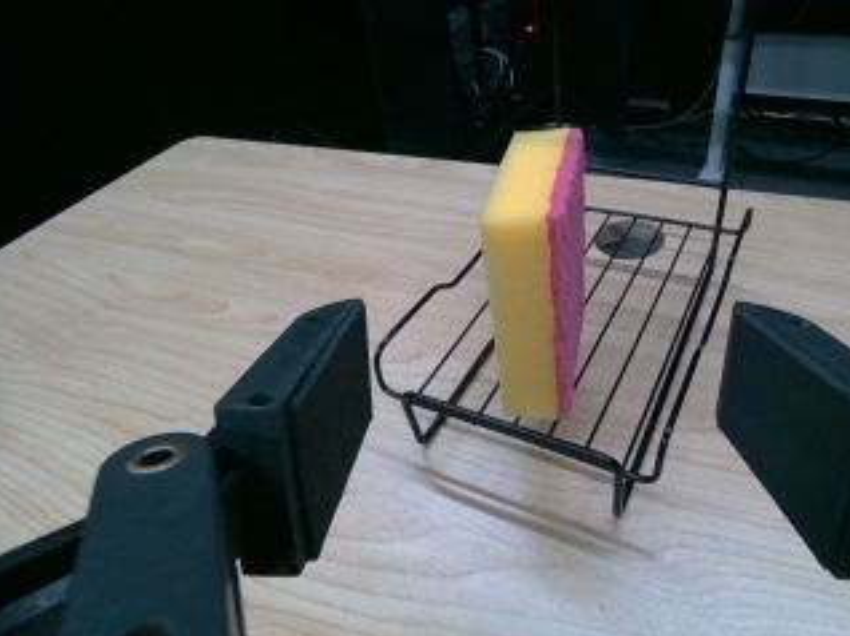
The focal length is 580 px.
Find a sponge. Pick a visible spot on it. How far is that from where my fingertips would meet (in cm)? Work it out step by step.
Where the fingertips would meet: pixel (544, 354), depth ≈ 11.2 cm
Sponge: pixel (533, 220), depth ≈ 19.7 cm
Ahead = object depth - fingertip depth = 19.7 - 11.2 = 8.5 cm
Right of the fingertips ≈ 0.3 cm
Down from the fingertips ≈ -4.0 cm
Total distance = √(ahead² + right² + down²) = √(8.5² + 0.3² + (-4.0)²) = 9.4 cm
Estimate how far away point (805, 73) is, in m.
1.422
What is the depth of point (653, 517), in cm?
26.2
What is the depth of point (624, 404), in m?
0.313
